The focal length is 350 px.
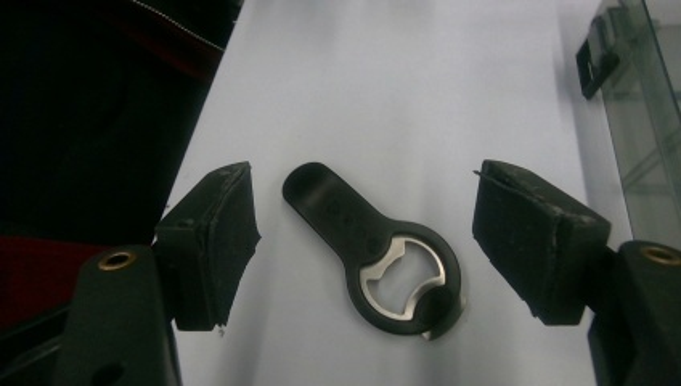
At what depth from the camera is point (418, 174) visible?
16.9 cm

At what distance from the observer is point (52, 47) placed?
0.798 ft

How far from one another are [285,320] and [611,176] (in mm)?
155

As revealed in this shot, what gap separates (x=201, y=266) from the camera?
0.070 metres

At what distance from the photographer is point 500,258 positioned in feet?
0.295

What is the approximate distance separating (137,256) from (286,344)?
0.305 ft

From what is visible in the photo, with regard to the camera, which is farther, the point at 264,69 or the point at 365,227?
the point at 264,69

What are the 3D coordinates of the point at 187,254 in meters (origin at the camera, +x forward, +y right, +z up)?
(0.069, -0.030, -0.012)

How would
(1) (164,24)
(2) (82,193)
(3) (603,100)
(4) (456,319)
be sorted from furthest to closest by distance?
(1) (164,24), (2) (82,193), (3) (603,100), (4) (456,319)

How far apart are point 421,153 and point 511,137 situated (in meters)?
0.043

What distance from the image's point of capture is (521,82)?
0.181 m

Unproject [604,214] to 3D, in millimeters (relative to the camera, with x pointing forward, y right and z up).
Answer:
(144, 110, -9)

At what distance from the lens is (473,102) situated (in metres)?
0.181

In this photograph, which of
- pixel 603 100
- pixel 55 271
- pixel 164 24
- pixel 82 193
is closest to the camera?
pixel 603 100

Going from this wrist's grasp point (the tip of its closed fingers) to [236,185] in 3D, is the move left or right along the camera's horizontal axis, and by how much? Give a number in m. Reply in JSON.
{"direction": "left", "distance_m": 0.034}

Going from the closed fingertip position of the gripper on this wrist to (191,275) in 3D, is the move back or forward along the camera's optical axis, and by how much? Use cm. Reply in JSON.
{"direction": "back", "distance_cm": 4.2}

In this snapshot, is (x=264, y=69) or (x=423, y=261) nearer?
(x=423, y=261)

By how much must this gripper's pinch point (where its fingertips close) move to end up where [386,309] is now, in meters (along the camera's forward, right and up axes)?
(0.032, 0.010, -0.042)

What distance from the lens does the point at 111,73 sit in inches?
10.45

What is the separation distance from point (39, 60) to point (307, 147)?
0.651ft

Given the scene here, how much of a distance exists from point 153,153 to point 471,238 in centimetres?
21.5

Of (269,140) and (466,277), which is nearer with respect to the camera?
(466,277)

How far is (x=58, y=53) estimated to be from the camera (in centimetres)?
24.5

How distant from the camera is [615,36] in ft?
0.474

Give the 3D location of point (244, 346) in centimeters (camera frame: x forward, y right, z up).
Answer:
(14.9, -4.1, -6.6)

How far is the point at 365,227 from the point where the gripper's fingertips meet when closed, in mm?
39

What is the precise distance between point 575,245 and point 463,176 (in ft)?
0.320
